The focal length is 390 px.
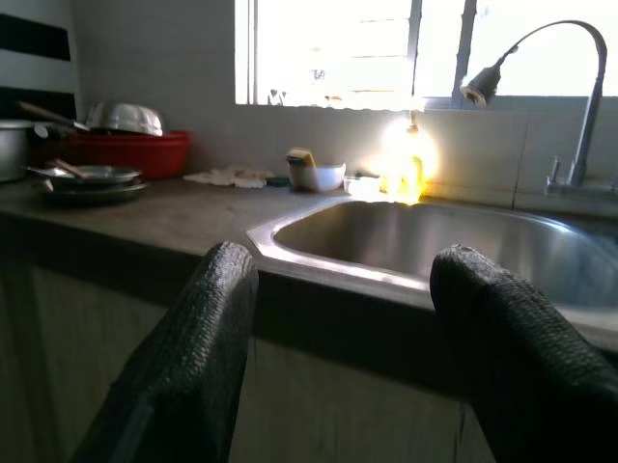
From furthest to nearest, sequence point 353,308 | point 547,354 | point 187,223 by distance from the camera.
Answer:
1. point 187,223
2. point 353,308
3. point 547,354

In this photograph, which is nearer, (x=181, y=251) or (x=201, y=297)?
(x=201, y=297)

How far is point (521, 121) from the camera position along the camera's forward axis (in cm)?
75.7

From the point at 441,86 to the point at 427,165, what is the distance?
188mm

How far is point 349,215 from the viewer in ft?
2.59

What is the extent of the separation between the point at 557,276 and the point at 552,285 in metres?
0.02

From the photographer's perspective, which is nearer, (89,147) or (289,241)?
(289,241)

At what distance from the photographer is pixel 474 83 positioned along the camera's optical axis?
1.880 feet

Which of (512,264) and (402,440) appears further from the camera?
(512,264)

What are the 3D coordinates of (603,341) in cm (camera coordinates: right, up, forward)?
(21.0, -8.3, 28.3)

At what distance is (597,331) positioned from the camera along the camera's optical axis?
0.30m

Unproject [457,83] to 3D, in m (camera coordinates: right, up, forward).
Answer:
(0.317, 0.309, 0.848)

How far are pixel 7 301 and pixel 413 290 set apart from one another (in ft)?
2.18

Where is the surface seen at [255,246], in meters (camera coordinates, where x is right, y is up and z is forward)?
(-0.067, -0.024, 0.475)

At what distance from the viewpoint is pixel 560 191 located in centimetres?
65.8

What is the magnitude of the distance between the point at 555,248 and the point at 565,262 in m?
0.03

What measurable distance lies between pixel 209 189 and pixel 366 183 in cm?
33.7

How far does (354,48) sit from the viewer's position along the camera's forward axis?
3.094 feet

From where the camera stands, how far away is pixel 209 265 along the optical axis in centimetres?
8.4

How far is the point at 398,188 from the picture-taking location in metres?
0.82

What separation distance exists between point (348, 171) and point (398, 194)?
0.15 metres

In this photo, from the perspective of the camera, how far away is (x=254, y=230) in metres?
0.55

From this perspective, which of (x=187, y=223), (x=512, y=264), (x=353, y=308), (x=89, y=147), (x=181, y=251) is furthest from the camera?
(x=89, y=147)
